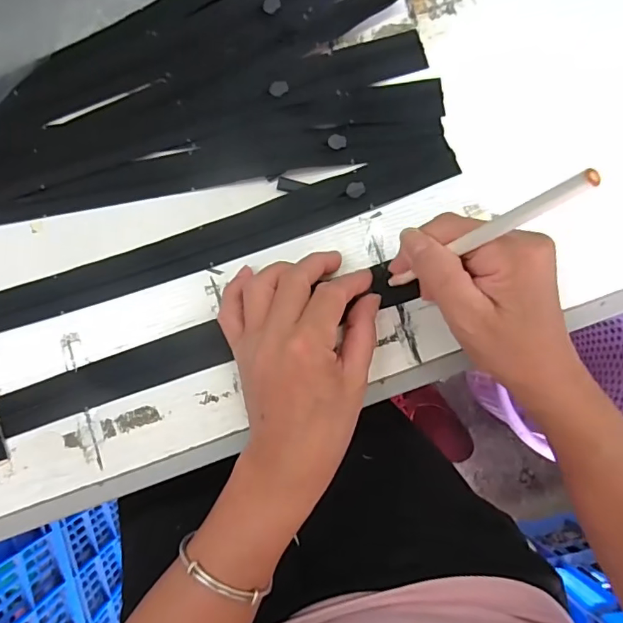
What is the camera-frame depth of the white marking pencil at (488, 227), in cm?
25.9
